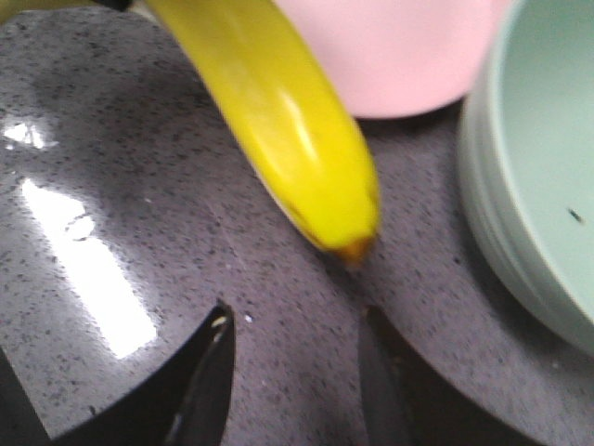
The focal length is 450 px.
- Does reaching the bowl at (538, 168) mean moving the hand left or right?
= right
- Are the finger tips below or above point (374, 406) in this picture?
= above
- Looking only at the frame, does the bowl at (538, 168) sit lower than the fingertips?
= no
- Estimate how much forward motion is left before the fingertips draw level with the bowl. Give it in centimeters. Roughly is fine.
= 16
